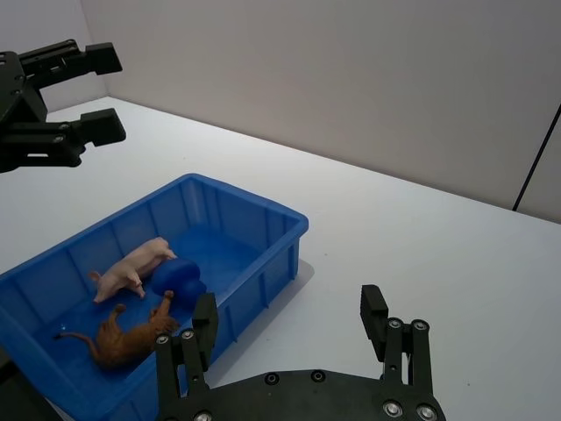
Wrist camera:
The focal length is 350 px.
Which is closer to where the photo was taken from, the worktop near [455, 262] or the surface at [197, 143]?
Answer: The nearer one is the worktop near [455, 262].
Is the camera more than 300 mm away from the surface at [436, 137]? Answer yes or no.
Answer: Yes
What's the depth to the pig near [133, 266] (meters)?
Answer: Around 0.354 m.
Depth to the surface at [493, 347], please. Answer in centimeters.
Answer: It's roughly 30.4 cm from the lens.
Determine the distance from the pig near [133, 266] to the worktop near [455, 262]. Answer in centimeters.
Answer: Approximately 35.1 cm.
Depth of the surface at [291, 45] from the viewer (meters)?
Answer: 0.549 m.
